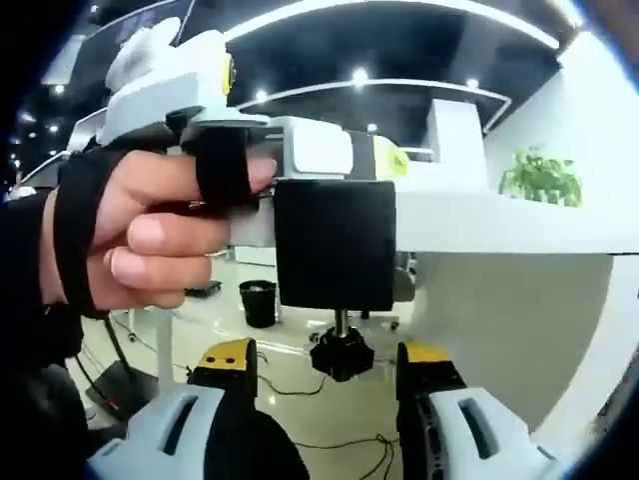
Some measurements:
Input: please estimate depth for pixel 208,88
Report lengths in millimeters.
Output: 65
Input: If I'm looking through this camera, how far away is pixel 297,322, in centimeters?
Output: 141.6
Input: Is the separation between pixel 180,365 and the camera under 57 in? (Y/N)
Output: Y
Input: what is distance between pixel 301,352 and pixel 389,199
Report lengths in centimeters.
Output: 118.4
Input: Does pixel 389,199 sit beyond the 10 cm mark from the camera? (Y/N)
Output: N
